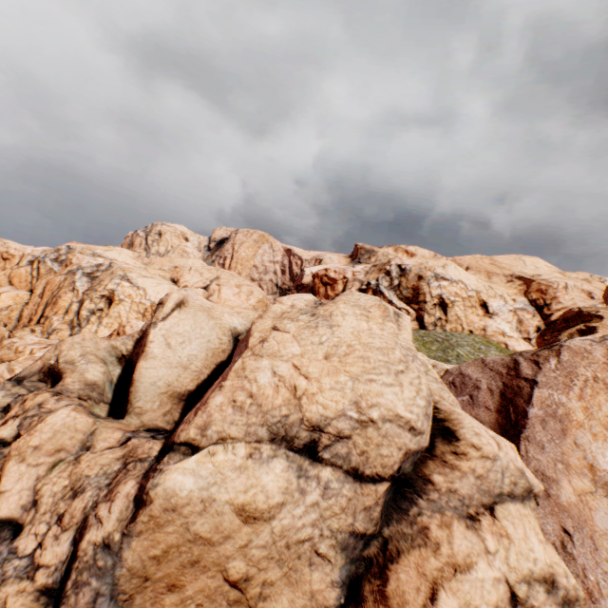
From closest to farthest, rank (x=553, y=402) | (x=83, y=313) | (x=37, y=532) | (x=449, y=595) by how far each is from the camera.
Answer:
(x=449, y=595)
(x=37, y=532)
(x=553, y=402)
(x=83, y=313)

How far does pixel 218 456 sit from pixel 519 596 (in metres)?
2.83

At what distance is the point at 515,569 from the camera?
8.52 feet

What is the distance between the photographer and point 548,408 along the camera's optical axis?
4984 millimetres

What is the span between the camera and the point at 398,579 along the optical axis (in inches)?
106

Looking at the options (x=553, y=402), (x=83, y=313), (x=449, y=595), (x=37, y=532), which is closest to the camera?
(x=449, y=595)

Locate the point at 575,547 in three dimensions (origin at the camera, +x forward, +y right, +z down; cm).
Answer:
(409, 365, 328)

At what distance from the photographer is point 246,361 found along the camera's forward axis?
3896 mm

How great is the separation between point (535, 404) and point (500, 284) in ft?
226

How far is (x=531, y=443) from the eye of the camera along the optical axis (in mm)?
4848

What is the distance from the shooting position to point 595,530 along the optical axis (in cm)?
412

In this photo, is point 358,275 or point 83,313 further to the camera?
point 358,275

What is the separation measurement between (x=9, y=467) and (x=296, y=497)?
369 cm

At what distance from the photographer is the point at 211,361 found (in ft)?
20.2

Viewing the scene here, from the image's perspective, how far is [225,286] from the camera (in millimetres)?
62719

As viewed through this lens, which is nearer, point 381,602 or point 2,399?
point 381,602

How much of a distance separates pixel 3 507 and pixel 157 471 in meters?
2.25

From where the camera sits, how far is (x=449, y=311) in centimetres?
5578

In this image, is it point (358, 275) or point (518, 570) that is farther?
point (358, 275)

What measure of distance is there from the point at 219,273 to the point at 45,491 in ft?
211

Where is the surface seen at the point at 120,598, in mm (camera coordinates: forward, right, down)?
(2928, -1770, 2841)

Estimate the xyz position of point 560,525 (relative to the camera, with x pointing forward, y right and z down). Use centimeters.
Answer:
(426, 359, 311)

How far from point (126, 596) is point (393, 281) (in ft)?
197
